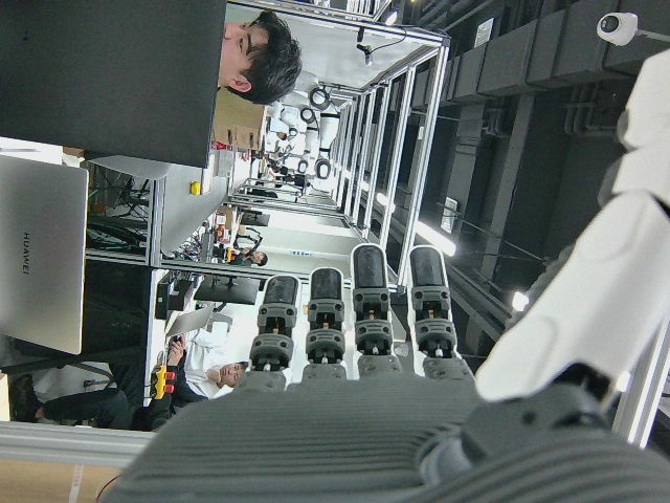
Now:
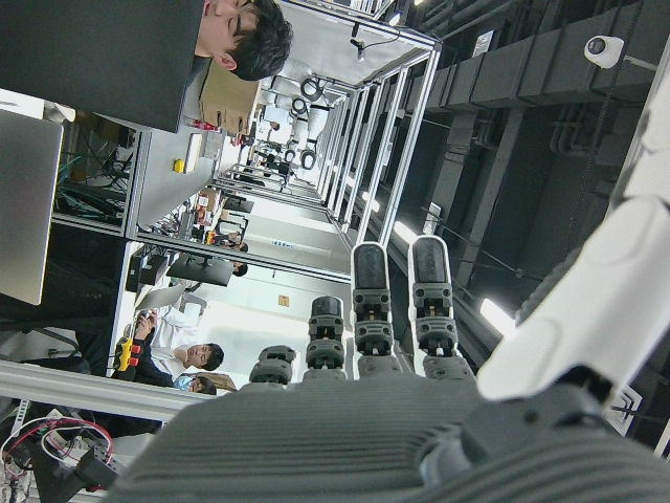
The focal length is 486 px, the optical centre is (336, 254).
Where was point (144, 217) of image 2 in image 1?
[167, 243]
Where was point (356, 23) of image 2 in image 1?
[361, 28]
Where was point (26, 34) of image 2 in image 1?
[44, 82]
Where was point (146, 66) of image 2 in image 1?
[169, 102]
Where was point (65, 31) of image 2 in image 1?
[84, 75]
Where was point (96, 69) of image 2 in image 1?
[119, 111]
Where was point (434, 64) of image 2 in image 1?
[444, 60]
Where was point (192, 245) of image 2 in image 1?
[215, 267]
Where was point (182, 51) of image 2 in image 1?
[205, 83]
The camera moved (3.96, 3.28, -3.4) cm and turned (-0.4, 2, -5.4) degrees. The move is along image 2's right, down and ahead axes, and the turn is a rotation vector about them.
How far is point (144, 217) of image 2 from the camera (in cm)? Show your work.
In image 1: (167, 243)
Lens distortion: small
With the camera's turn undone = (167, 243) rotated by (0.4, -2, 5.4) degrees = (150, 223)
Disparity in x = 150 - 144 = 6 px, too small to triangulate
Depth ≈ 232.5 cm
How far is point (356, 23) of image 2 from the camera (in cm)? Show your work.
In image 1: (361, 28)
Lens distortion: small
With the camera's turn undone = (361, 28) rotated by (0.4, -2, 5.4) degrees = (365, 27)
Disparity in x = 365 - 356 = 9 px, too small to triangulate
Depth ≈ 212.0 cm
